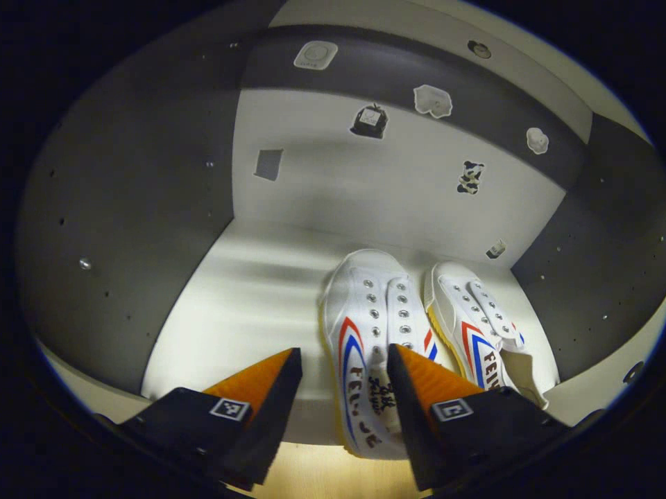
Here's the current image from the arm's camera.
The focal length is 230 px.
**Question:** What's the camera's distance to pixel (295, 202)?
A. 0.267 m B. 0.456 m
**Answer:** A

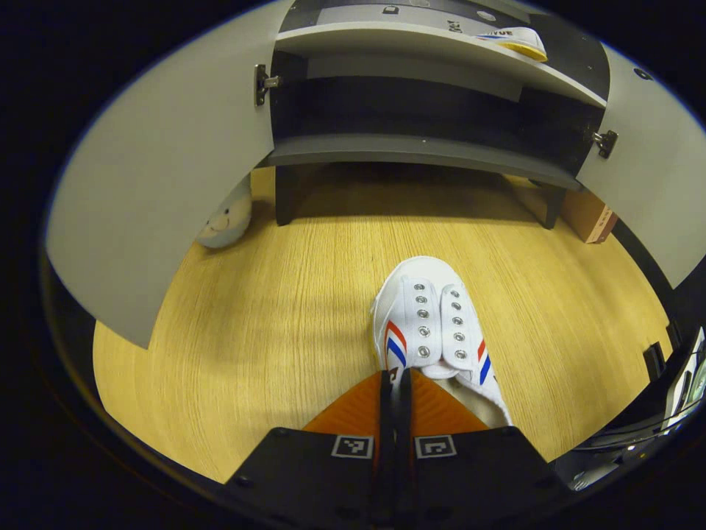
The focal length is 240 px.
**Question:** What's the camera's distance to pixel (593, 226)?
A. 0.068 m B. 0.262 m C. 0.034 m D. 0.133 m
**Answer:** B

